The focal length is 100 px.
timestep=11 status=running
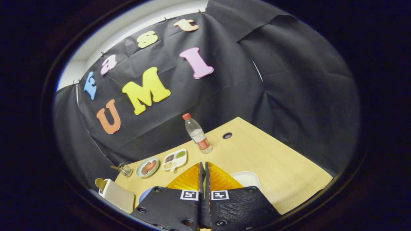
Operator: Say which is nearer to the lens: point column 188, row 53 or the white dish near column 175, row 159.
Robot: The white dish near column 175, row 159
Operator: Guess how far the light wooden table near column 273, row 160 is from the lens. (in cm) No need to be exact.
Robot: 27cm
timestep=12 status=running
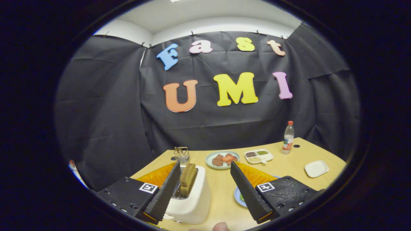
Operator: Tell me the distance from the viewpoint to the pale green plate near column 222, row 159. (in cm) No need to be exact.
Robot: 55cm
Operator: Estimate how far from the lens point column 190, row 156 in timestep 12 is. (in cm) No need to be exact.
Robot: 68cm
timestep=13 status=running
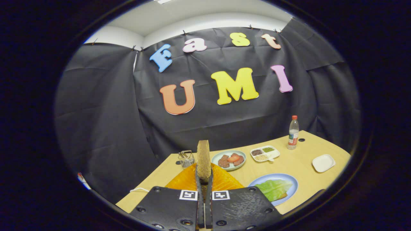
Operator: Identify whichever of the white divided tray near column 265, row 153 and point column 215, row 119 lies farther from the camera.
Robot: Point column 215, row 119
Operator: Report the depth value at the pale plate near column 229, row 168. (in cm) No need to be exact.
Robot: 44cm
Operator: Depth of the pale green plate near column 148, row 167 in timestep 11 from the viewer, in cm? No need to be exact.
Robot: 48cm
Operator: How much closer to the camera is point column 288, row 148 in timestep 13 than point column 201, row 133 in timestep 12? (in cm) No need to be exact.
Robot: 39cm
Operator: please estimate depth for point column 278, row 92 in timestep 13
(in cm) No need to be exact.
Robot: 76cm
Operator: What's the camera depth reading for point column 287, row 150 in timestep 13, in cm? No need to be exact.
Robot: 45cm
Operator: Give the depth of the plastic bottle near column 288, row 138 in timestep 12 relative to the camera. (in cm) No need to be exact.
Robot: 45cm
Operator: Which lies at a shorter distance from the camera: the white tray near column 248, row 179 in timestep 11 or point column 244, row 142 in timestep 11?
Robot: The white tray near column 248, row 179 in timestep 11
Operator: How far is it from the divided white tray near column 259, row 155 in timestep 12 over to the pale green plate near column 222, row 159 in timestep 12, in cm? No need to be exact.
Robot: 23cm
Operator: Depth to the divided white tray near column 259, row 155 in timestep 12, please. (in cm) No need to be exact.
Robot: 53cm
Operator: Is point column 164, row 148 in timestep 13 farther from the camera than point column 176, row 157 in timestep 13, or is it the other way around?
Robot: Point column 164, row 148 in timestep 13
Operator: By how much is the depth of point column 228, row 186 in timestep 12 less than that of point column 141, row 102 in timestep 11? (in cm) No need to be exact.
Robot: 37cm
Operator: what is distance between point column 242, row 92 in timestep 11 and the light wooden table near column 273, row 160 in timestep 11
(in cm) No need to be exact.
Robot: 70cm
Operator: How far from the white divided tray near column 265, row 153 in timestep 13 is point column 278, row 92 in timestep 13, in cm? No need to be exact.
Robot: 64cm
